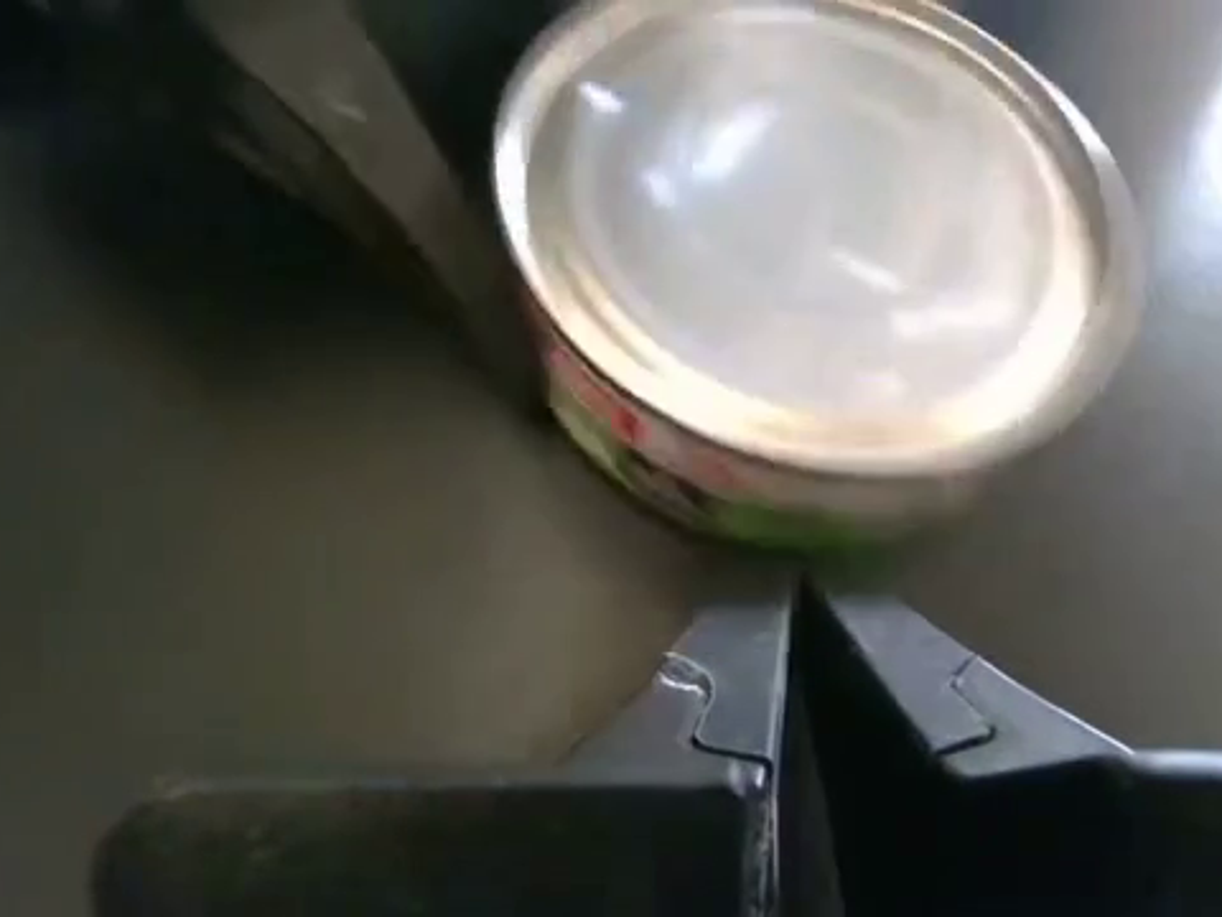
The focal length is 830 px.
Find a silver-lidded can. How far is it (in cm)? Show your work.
Location: (815, 199)
Edges: (523, 273), (1139, 273)
Size in the image = 1139 - 523 = 616 px
Physical size ~ 8.0 cm
Distance from the camera = focal length * physical size / size in the image = 830 * 8.0 / 616 = 10.8 cm
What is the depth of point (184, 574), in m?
0.11
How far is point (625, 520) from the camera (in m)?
0.12
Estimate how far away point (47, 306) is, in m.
0.12
